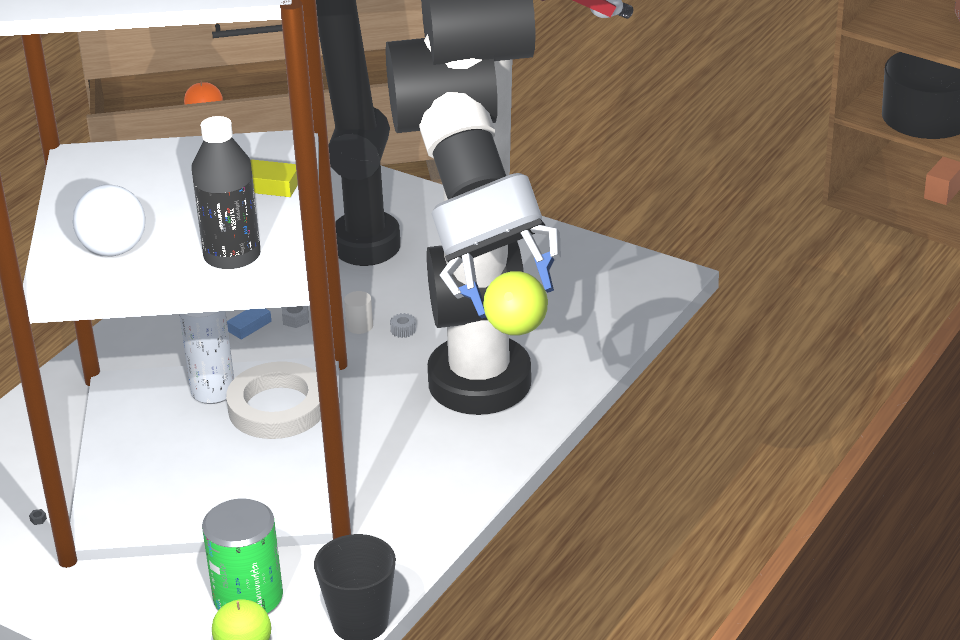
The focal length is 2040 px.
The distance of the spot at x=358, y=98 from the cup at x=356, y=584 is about 0.7 m.
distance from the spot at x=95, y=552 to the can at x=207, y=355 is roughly 0.3 m
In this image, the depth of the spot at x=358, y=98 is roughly 2.5 m.
